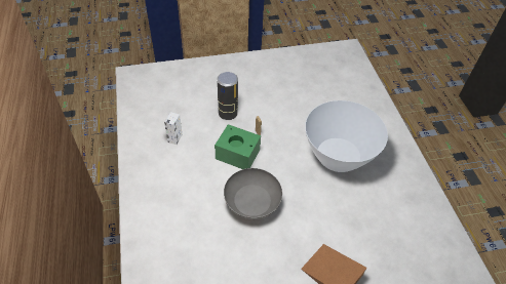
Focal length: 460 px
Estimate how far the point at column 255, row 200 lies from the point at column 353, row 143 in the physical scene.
311 mm

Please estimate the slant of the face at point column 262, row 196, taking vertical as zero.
89°

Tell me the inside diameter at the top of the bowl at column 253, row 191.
132 mm

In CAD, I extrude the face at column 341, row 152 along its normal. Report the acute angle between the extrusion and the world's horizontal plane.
90°

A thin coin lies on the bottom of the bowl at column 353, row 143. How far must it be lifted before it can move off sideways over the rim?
97 mm

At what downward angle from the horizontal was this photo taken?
51°

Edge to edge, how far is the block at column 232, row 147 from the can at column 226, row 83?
60 mm

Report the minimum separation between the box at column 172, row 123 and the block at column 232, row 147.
110 mm

